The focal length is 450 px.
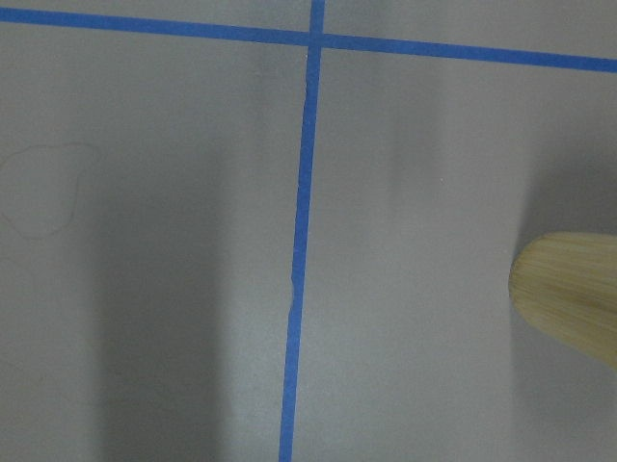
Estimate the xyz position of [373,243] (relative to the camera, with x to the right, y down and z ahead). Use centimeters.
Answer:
(4.9, 1.0, 34.2)

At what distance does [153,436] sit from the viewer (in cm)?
34.4

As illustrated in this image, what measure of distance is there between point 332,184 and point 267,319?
11.4 centimetres

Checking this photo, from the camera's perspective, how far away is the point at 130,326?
338 millimetres

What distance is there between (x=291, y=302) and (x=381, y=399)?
10.5 centimetres

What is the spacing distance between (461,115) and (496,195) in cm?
6.7

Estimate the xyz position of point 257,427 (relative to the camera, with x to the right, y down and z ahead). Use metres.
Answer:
(-0.040, 0.155, 0.347)

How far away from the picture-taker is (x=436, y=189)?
34.1 cm

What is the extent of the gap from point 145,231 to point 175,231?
23mm

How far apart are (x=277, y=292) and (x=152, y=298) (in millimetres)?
94

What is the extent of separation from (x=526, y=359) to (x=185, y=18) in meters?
0.368

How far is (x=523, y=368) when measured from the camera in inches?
13.86

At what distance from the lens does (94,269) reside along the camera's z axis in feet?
1.098

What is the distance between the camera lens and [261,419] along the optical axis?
0.347 meters

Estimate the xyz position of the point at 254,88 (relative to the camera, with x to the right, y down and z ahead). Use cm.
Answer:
(-4.1, -10.5, 33.1)

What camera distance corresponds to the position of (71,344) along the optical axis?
337 millimetres

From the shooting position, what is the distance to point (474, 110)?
1.108ft

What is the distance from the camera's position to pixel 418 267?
0.344 m

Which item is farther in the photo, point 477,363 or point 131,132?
point 477,363

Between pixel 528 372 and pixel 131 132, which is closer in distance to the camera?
pixel 131 132
